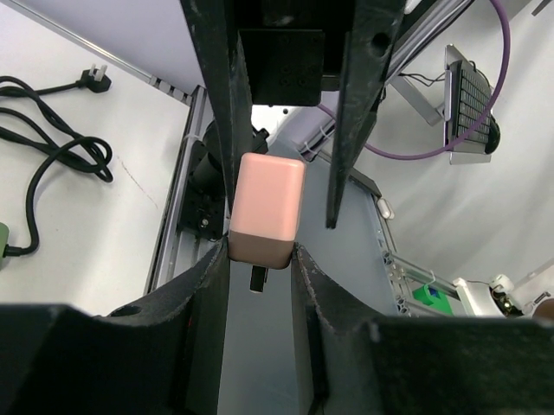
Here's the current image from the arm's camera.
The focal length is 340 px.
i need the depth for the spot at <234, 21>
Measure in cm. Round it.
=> Approx. 14 centimetres.
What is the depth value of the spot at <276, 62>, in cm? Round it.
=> Approx. 17 centimetres.
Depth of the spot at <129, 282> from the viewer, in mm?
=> Approx. 396 millimetres.
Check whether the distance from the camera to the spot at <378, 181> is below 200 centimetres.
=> Yep.
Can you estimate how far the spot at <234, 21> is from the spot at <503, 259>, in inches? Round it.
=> Approx. 65 inches.
